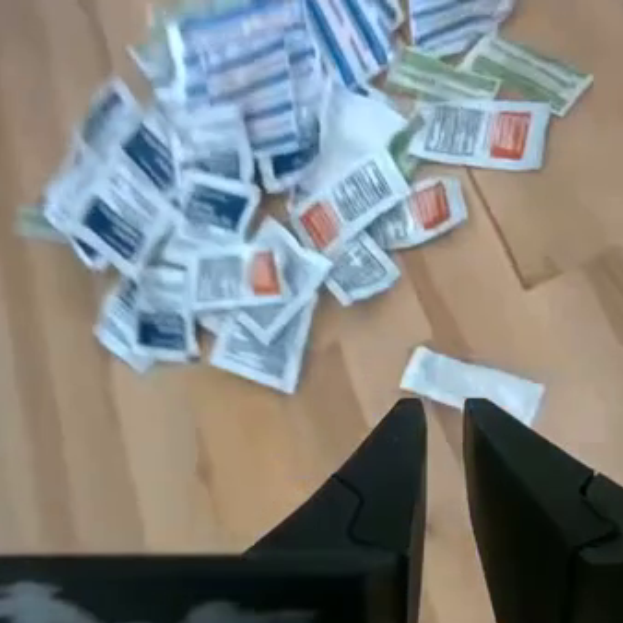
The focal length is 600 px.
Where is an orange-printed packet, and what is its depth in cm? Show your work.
Pixel: (432, 212)
Opposite edges: (373, 237), (462, 192)
Span in the image = √((462 − 373)² + (237 − 192)²) = 100 px
Real span ≈ 4.6 cm
Distance from the camera = focal length × real span / span in the image = 600 × 4.6 / 100 = 27.6 cm
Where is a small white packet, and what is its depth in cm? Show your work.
Pixel: (441, 378)
Opposite edges: (405, 366), (539, 409)
Span in the image = √((539 − 405)² + (409 − 366)²) = 141 px
Real span ≈ 6.1 cm
Distance from the camera = focal length × real span / span in the image = 600 × 6.1 / 141 = 26.0 cm
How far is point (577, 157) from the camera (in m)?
0.260
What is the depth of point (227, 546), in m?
0.285
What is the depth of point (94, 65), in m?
0.400
